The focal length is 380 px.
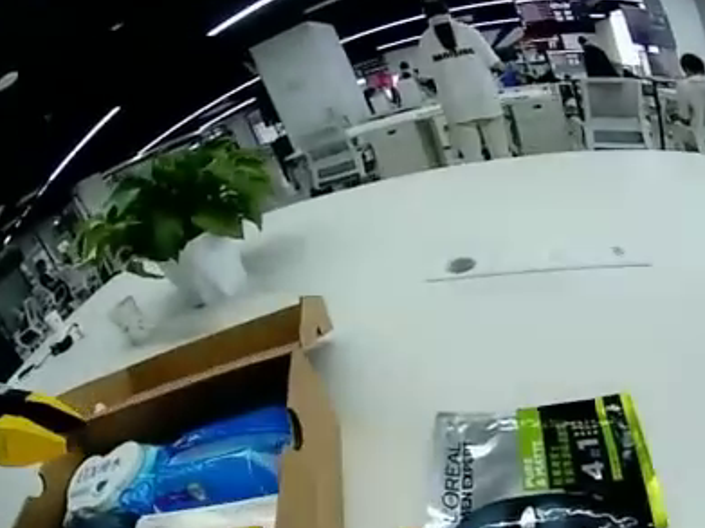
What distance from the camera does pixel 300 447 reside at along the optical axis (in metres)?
0.20

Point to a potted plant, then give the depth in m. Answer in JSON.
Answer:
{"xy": [190, 208], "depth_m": 0.610}

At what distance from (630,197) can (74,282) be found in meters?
5.82

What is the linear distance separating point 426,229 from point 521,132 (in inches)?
102.79

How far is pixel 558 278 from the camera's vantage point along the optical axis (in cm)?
39.0

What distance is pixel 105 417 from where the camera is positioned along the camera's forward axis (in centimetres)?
28.4

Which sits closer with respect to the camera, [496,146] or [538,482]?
[538,482]

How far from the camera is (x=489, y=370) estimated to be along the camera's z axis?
303 millimetres

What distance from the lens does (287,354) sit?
26.8cm

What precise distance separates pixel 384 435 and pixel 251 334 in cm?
21.5

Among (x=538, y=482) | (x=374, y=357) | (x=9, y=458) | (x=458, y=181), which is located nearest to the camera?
(x=9, y=458)

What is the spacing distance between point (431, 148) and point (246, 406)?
321.4 centimetres

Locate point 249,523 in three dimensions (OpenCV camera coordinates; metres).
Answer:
(-0.056, 0.139, 0.166)

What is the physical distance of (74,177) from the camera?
5.00 metres

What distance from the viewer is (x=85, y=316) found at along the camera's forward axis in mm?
1169

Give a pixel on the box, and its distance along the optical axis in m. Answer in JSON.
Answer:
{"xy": [311, 469], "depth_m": 0.197}

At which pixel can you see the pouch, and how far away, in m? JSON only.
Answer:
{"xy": [550, 478], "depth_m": 0.191}

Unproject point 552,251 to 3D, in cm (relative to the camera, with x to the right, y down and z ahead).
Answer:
(25.6, -2.9, 44.6)

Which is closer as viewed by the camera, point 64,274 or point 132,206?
point 132,206

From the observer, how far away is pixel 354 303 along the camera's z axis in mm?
487
